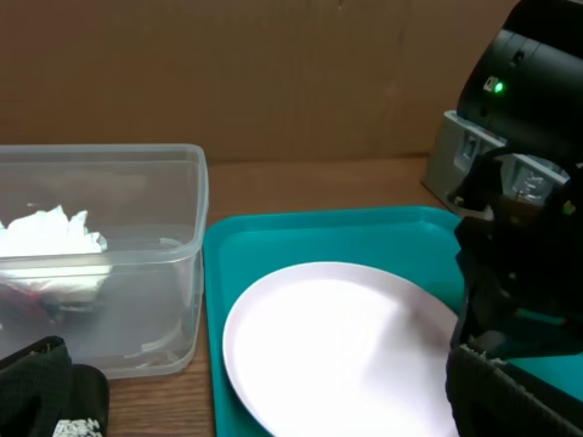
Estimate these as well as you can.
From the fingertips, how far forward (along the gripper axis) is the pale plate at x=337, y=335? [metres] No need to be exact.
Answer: 0.17
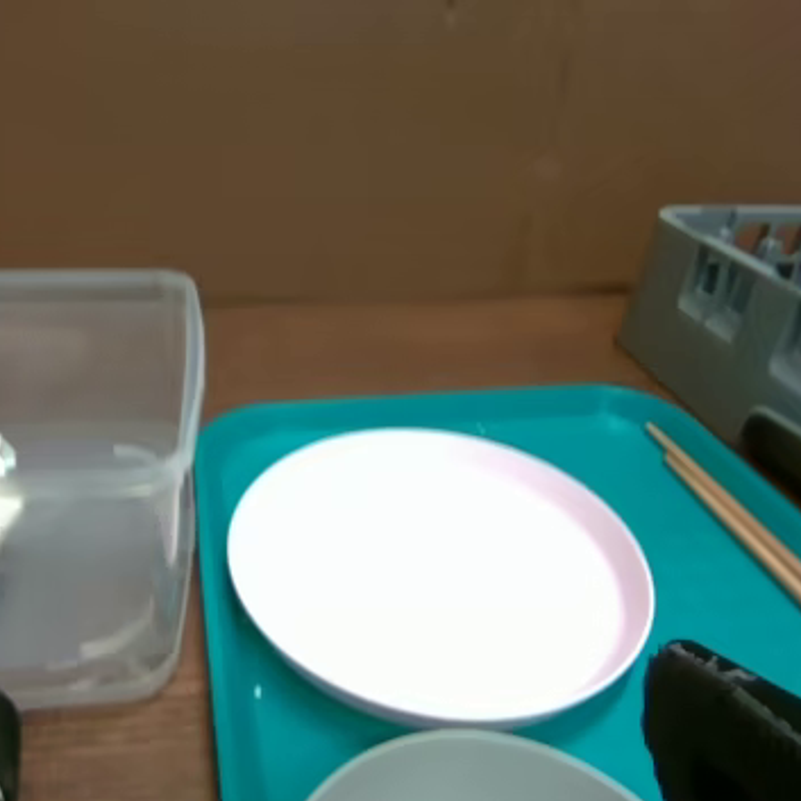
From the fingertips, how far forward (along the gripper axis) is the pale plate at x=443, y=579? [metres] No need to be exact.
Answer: 0.20
